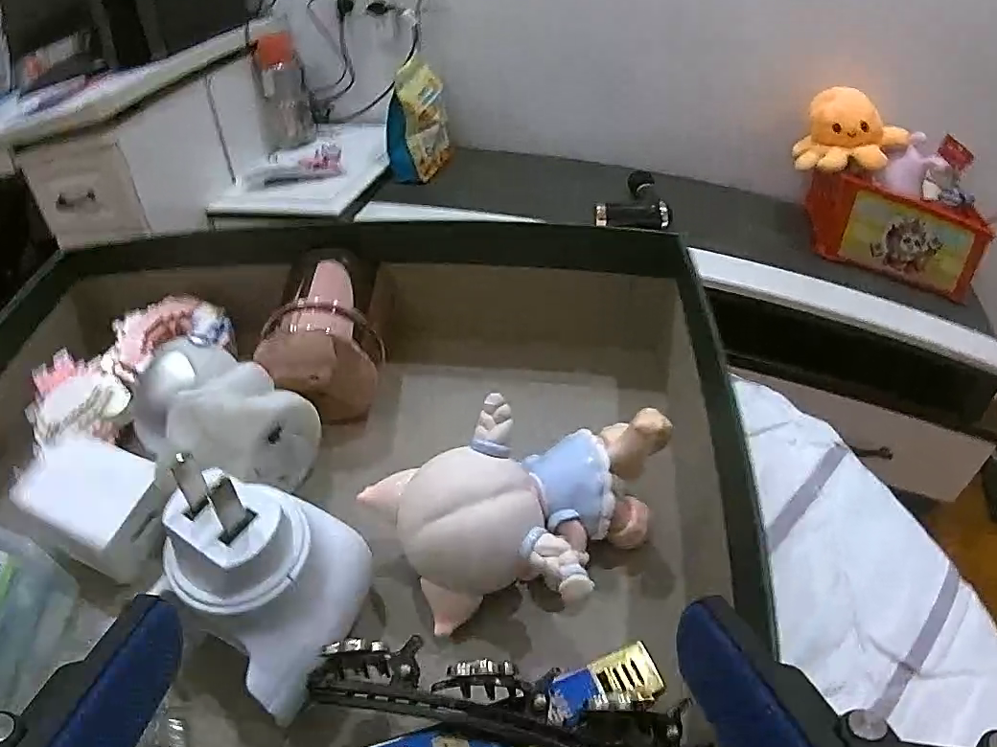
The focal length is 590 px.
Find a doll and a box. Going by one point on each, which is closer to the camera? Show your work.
Doll: pixel (482, 520), depth: about 14.2 cm
Box: pixel (908, 238), depth: about 69.7 cm
Comparison: 14.2 < 69.7
Closer: doll
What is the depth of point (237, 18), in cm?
94.7
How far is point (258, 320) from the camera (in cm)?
24.9
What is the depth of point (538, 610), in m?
0.16
